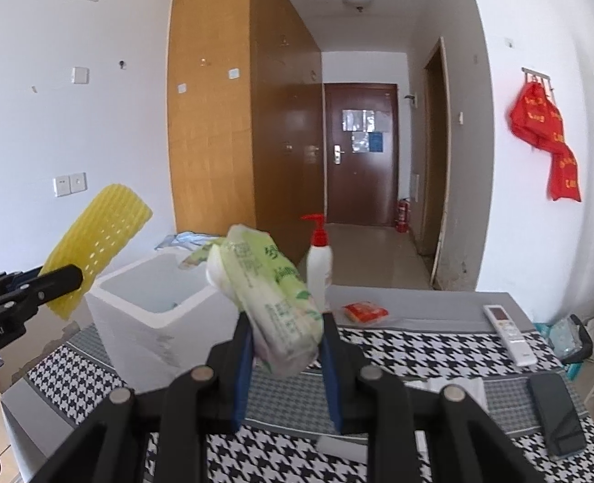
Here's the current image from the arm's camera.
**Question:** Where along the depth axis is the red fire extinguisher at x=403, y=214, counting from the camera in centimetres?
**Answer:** 359

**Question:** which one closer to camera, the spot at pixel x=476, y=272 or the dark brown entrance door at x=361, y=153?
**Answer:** spot at pixel x=476, y=272

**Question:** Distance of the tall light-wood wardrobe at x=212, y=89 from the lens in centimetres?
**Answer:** 141

